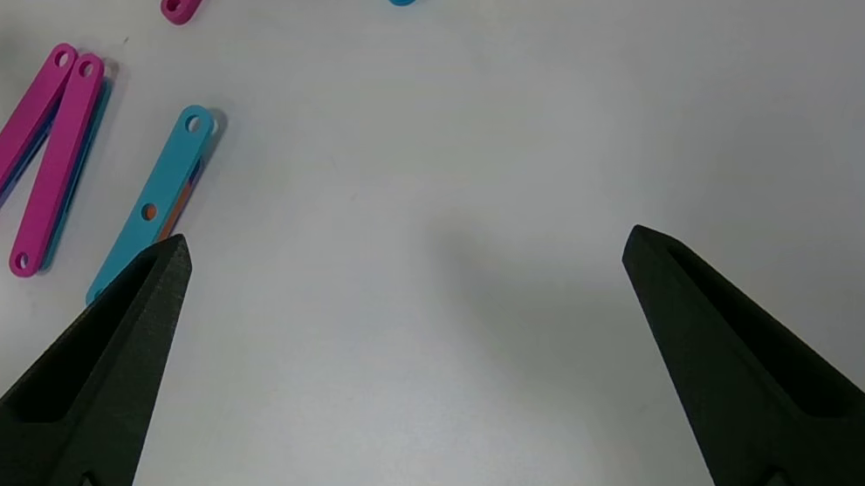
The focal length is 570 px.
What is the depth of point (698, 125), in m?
0.23
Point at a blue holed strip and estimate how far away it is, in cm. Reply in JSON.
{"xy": [105, 89], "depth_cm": 32.2}
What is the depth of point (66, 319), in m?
0.31
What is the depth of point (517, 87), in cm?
25.2
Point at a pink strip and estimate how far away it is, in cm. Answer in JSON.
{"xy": [47, 87], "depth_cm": 32.1}
